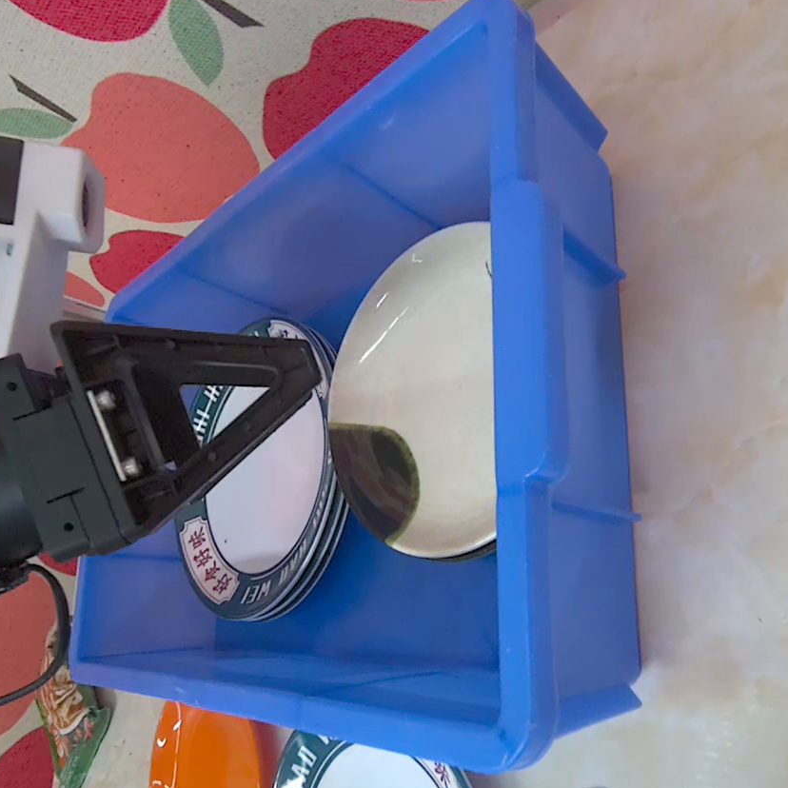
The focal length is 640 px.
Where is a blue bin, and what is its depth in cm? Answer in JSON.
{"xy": [541, 638], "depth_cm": 17.9}
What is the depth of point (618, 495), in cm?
25.1
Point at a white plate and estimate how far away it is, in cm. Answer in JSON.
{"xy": [414, 376], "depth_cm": 34.2}
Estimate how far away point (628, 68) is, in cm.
29.7
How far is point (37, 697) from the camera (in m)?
0.669
